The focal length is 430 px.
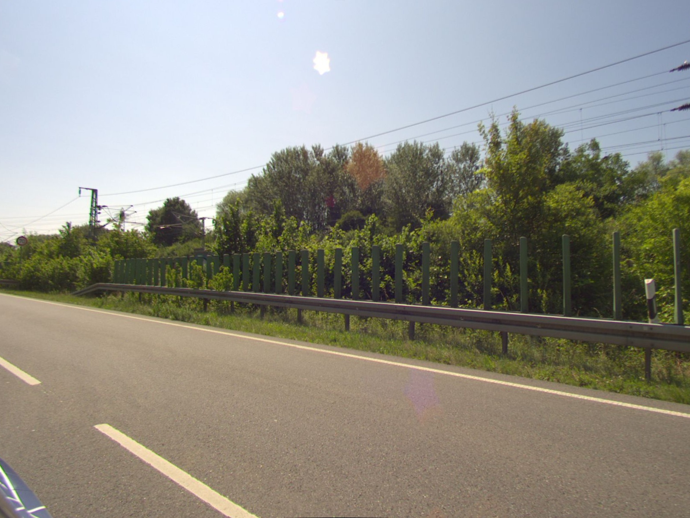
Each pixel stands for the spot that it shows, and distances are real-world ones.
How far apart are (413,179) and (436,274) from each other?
116 feet

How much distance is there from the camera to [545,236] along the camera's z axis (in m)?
11.4

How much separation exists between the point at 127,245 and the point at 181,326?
62.4ft

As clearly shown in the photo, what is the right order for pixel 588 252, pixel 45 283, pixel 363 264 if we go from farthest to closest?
pixel 45 283 → pixel 363 264 → pixel 588 252

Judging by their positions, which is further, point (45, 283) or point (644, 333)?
point (45, 283)

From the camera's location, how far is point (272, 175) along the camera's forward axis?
205 ft

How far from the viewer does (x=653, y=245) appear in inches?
360

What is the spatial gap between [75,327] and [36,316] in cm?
414

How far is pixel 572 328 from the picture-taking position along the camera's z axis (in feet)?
20.1

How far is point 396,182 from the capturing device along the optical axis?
4786cm

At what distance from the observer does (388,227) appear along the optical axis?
48177 mm

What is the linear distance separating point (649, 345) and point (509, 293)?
15.5 feet

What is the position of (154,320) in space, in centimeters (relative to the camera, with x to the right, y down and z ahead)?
(-547, 173, 1233)

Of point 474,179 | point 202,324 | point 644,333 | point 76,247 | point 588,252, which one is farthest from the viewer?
point 474,179

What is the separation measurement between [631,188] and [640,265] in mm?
34564

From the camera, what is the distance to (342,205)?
2080 inches

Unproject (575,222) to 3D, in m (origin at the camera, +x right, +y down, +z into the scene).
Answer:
(5.16, -0.80, 9.65)

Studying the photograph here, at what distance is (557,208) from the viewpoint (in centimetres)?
1047

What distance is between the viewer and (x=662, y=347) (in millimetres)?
5370

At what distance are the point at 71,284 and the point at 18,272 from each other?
458cm

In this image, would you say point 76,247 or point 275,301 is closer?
point 275,301

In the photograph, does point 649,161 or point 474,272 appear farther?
point 649,161

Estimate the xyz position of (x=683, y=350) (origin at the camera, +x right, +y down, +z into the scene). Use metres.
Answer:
(4.16, 1.09, 5.30)
